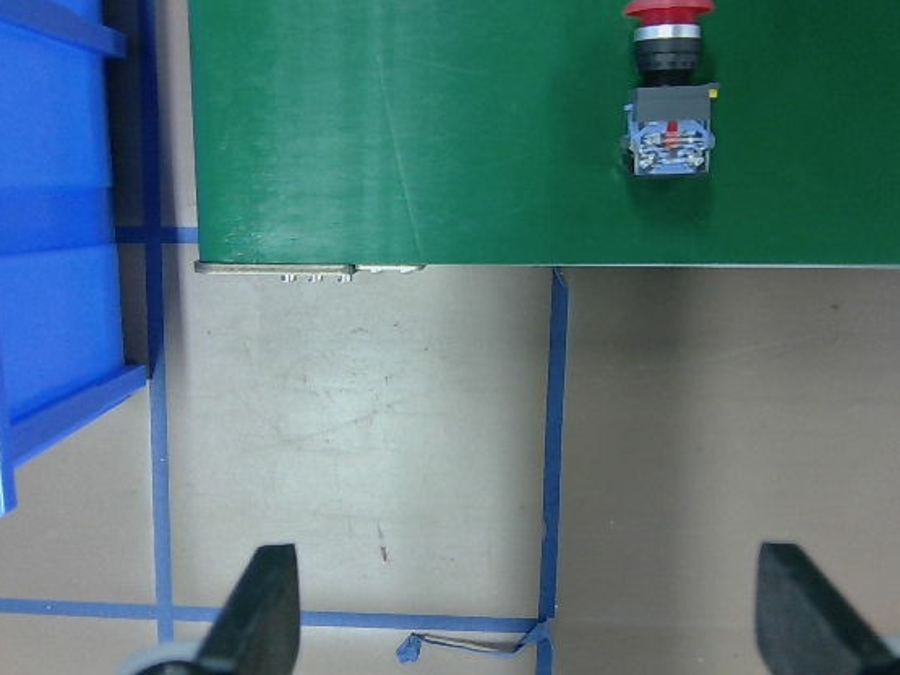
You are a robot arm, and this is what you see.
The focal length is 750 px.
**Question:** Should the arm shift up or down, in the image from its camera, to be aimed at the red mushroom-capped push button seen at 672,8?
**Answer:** up

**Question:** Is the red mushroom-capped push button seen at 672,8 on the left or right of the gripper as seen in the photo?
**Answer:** right

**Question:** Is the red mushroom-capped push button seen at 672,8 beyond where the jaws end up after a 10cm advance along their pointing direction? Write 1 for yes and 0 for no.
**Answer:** 1

